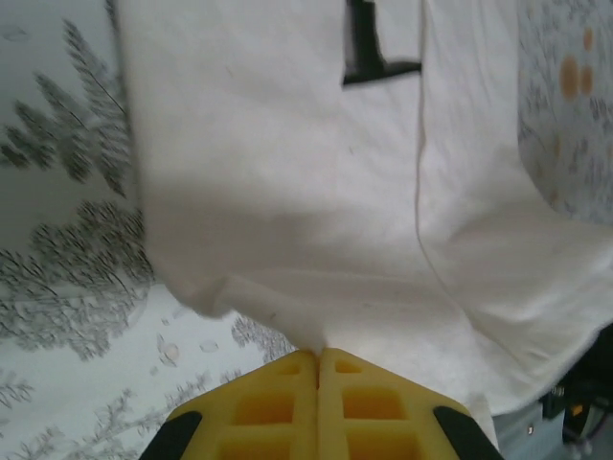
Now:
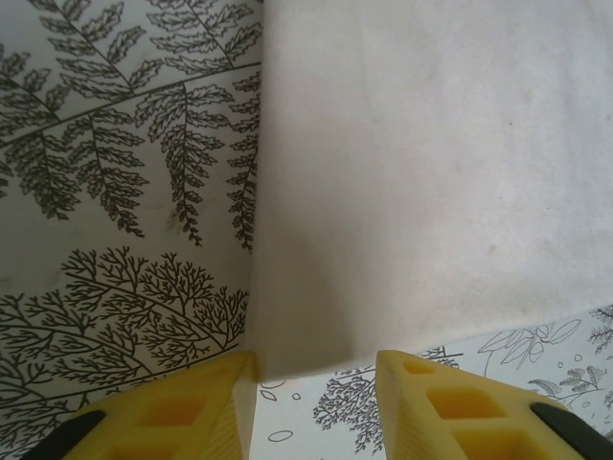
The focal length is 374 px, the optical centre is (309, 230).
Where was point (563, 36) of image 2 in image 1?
[373, 100]
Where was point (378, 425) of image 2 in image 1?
[279, 348]
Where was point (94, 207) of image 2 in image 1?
[99, 176]
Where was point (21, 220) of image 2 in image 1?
[58, 180]
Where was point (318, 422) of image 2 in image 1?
[235, 339]
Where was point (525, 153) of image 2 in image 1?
[358, 165]
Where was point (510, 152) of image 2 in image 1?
[348, 163]
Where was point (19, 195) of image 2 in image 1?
[58, 165]
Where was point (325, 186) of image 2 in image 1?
[233, 173]
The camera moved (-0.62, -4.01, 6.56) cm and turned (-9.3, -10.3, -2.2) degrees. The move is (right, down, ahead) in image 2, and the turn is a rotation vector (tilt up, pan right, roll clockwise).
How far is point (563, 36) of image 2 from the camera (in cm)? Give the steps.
Same point in image 1: (373, 100)
Lens distortion: small
With the camera's turn undone = (373, 100) rotated by (9.3, 10.3, 2.2) degrees = (460, 22)
Parallax in x = 460 - 563 = -103 px
Pixels from centre = 460 - 309 = 151 px
Depth = (focal length * move right - pixels from centre * move ahead) / parallax = (374 * (-0.62) - 151 * 6.56) / (-103) = (-231.88 - 990.56) / (-103) = -1222.44 / (-103) = 11.9 cm
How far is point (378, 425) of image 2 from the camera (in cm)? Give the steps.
Same point in image 1: (279, 348)
Lens distortion: small
With the camera's turn undone = (279, 348) rotated by (9.3, 10.3, 2.2) degrees = (343, 284)
Parallax in y = 284 - 425 = -141 px
Pixels from centre = 284 - 230 = 54 px
Depth = (focal length * move down - pixels from centre * move ahead) / parallax = (374 * (-4.01) - 54 * 6.56) / (-141) = (-1499.74 - 354.24) / (-141) = -1853.98 / (-141) = 13.1 cm
